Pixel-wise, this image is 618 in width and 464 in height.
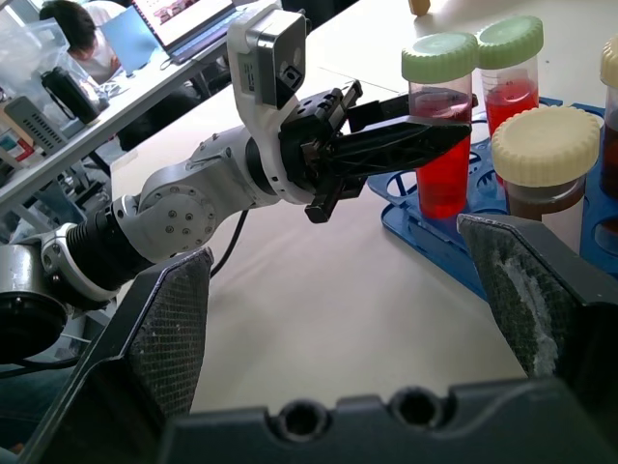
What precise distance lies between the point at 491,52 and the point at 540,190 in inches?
3.33

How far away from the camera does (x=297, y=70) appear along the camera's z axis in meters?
0.21

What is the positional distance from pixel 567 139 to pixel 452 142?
52 mm

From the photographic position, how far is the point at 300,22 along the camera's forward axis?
0.20 m

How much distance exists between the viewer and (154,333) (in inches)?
2.70

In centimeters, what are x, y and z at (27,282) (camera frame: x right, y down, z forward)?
(-18.4, 3.2, 24.9)

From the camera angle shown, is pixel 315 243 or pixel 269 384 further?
pixel 315 243

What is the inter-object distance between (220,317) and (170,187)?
105 millimetres

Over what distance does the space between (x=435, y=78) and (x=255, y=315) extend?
194 millimetres

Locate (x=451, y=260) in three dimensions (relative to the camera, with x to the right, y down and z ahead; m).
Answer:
(0.092, 0.017, 0.240)

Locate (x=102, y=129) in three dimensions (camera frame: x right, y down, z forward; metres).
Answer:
(-0.559, -0.289, 1.041)

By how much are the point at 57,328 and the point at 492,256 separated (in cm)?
28.4

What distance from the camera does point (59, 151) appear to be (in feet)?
3.47

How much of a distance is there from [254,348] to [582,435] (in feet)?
0.77

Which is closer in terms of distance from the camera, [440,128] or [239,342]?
[440,128]

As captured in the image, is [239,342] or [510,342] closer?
[510,342]

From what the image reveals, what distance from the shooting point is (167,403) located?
6.9 cm

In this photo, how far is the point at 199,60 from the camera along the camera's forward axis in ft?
3.66

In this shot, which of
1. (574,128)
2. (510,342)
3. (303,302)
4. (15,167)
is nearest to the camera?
(510,342)

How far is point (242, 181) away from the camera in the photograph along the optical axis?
0.25 meters

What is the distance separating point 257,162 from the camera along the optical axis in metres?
0.24

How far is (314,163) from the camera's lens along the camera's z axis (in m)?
0.22

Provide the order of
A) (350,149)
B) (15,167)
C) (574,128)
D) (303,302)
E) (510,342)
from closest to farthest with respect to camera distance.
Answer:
(510,342)
(574,128)
(350,149)
(303,302)
(15,167)
